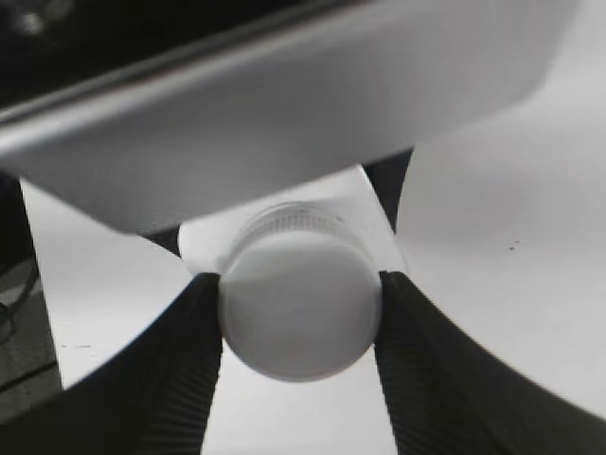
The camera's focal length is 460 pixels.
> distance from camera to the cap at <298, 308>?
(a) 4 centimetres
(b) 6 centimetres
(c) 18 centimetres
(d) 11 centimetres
(d) 11 centimetres
